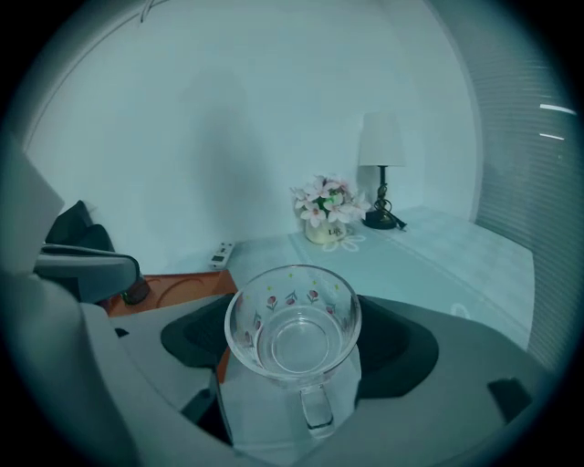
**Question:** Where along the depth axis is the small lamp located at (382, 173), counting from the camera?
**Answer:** The small lamp located at (382, 173) sits about 0.396 m away.

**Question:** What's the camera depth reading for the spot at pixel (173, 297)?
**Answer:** It's roughly 0.154 m from the lens.

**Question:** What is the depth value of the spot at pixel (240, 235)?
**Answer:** 0.455 m.

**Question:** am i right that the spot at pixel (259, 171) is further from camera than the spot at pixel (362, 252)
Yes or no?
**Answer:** Yes

